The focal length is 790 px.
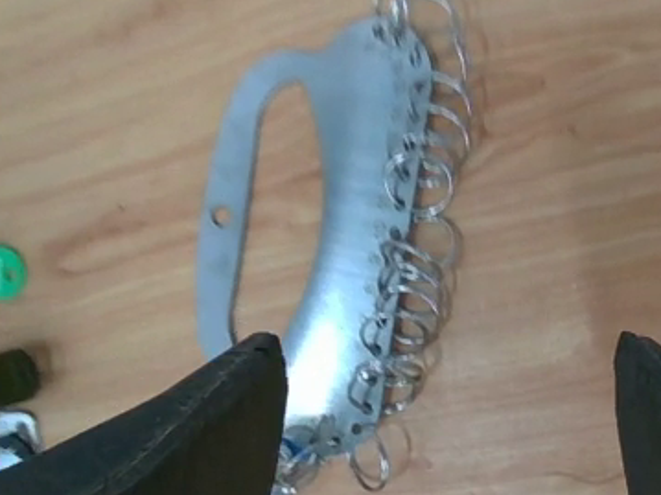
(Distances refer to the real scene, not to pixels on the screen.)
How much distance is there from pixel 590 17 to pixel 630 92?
0.090 feet

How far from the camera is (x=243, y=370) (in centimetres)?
12.6

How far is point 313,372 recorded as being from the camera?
281 millimetres

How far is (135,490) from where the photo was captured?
8.4 cm

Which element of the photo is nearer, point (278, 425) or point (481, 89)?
point (278, 425)

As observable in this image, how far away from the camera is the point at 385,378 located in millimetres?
271

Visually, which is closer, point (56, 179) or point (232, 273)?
point (232, 273)

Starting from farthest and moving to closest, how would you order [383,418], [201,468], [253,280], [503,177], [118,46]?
[118,46] > [253,280] > [383,418] > [503,177] > [201,468]

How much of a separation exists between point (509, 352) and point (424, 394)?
0.110 feet

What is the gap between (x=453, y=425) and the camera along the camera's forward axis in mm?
262

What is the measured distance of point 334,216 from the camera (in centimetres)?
27.8

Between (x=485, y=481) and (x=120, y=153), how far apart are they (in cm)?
18.4

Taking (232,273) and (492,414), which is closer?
(492,414)

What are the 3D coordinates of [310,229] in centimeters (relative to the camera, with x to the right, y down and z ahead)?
(-0.6, -0.6, 28.5)

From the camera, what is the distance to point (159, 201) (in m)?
0.312

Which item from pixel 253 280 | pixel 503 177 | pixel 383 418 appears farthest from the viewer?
pixel 253 280

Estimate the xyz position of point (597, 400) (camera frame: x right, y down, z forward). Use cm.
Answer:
(8.5, 4.8, 24.0)

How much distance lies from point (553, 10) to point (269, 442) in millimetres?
171

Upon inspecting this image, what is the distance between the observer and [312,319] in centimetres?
28.2

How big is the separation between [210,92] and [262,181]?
3.9 cm

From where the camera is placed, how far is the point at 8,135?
1.130 feet

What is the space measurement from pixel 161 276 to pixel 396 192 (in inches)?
4.01

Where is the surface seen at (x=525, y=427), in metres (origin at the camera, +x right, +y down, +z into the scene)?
(0.064, 0.059, 0.251)
